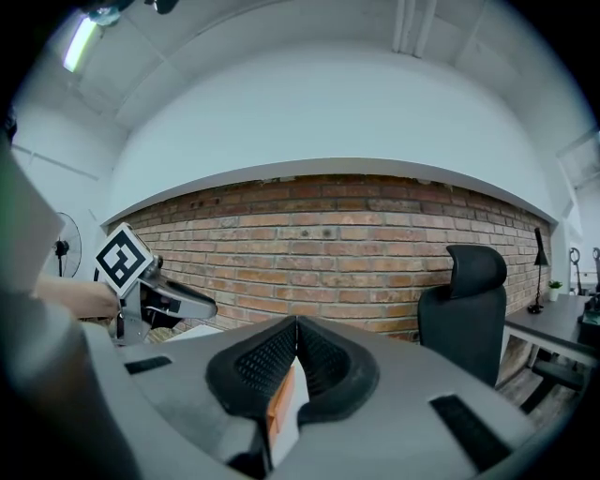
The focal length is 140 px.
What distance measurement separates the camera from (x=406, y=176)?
445 millimetres

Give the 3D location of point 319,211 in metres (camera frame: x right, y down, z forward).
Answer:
(0.069, -0.123, 0.535)

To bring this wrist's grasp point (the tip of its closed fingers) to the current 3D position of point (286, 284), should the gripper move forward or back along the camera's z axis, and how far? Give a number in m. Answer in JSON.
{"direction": "forward", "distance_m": 0.420}

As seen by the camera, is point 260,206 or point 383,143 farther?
point 260,206

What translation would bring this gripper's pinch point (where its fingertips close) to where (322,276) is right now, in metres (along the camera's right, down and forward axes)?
(0.086, 0.066, 0.400)

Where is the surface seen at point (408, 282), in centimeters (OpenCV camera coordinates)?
(39.9, 14.7, 44.8)

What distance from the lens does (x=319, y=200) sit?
53.9 centimetres

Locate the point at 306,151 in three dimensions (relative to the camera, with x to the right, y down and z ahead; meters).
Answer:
(0.016, -0.308, 0.426)

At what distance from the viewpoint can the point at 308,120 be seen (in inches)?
17.37

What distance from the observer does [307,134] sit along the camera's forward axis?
434 millimetres

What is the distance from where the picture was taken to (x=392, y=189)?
0.492 meters

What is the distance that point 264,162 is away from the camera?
1.472ft

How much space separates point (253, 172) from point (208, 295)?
586 millimetres

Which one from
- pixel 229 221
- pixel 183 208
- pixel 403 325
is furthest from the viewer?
pixel 183 208

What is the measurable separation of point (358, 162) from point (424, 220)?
1.148 feet

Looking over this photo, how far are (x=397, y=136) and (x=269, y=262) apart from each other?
2.205 ft

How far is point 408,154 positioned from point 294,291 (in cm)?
63.4

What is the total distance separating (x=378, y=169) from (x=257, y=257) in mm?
565

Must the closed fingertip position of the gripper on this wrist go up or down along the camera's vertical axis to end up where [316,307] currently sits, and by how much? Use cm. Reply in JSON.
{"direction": "down", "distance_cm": 18.2}

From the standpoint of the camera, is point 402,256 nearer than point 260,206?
Yes

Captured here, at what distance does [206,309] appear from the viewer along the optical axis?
0.573ft

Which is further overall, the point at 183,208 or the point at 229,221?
the point at 183,208

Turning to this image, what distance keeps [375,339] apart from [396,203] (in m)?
0.570

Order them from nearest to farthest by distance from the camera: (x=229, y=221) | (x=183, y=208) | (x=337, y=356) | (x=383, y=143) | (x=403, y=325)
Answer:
1. (x=337, y=356)
2. (x=383, y=143)
3. (x=403, y=325)
4. (x=229, y=221)
5. (x=183, y=208)

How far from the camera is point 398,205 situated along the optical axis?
48.2cm

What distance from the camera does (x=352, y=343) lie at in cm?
6.5

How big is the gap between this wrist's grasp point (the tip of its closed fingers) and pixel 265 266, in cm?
46.2
